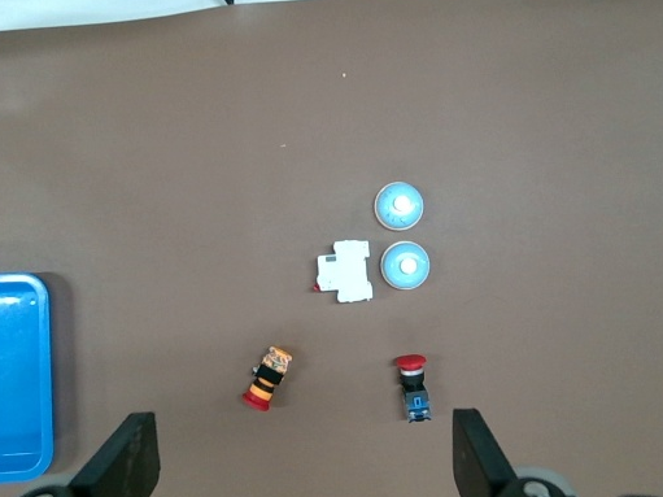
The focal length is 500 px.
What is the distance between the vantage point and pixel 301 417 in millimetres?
669

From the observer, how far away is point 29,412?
0.67m

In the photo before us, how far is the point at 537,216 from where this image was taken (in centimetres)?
67.0

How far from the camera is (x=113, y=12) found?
0.69 metres

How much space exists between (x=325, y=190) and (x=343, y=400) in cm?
28.1

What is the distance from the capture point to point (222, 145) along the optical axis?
0.68 metres

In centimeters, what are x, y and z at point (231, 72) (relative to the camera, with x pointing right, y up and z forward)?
(-13.6, 24.1, 68.1)

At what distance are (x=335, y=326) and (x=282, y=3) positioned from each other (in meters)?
0.45

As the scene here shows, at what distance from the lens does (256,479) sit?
668 mm

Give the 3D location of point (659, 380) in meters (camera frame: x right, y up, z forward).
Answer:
(0.438, -0.177, 0.663)

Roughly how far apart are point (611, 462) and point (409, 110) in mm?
541

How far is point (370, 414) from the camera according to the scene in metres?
0.67

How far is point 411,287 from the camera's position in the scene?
663 millimetres

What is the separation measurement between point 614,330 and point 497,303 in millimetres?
161

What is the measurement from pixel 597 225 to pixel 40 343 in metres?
0.74

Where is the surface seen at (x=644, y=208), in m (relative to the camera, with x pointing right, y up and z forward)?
(0.423, 0.055, 0.667)

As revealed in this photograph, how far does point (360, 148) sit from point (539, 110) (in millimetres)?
249

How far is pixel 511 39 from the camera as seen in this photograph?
67.5cm
